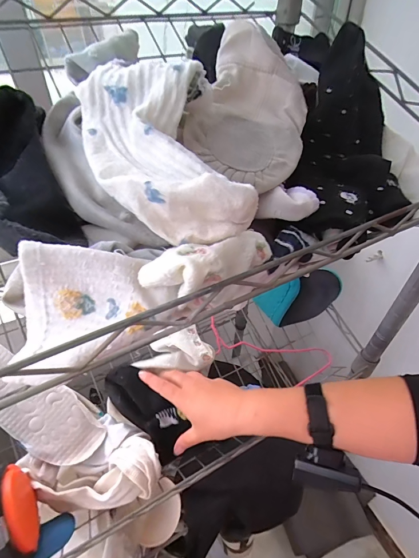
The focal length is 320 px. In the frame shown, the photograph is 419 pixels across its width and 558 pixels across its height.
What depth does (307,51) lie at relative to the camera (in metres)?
0.386

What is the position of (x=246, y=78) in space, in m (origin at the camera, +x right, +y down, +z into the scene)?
(0.034, -0.181, 0.293)

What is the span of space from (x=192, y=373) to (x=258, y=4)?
0.498 metres

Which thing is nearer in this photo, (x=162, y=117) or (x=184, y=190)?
(x=184, y=190)

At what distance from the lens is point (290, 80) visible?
0.963 ft

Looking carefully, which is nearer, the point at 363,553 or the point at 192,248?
the point at 192,248

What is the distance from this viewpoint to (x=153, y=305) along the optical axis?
194 millimetres

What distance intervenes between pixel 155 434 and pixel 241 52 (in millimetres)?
463

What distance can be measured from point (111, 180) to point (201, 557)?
2.570 feet

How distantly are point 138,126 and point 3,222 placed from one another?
3.87 inches

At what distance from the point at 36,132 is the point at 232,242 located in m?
0.162

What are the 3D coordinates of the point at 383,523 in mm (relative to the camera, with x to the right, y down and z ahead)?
(571, 805, 1065)

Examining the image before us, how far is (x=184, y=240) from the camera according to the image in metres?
0.206

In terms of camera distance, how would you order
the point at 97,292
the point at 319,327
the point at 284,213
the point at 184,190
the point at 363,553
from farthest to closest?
the point at 363,553
the point at 319,327
the point at 284,213
the point at 97,292
the point at 184,190

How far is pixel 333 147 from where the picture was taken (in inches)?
12.93

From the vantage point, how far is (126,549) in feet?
1.893

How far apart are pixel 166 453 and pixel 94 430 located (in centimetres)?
10.6

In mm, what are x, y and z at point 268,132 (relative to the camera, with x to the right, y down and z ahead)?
(50, -125, 278)

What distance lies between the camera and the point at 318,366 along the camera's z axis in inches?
24.31

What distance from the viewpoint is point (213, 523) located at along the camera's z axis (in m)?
0.669

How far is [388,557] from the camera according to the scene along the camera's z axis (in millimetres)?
1077

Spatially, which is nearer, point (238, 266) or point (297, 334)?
point (238, 266)

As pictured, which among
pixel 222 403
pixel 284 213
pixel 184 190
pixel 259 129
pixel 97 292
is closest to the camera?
pixel 184 190
